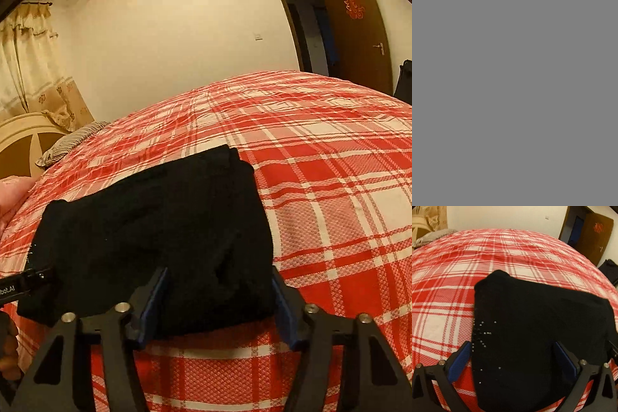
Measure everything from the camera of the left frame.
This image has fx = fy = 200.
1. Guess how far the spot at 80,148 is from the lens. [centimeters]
85.6 cm
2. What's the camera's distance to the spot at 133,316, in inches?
2.7 in
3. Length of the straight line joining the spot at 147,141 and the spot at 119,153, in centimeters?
8.0 cm
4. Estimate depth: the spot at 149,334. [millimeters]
68 mm
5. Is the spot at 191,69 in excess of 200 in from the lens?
no
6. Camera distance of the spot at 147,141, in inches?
16.5 in
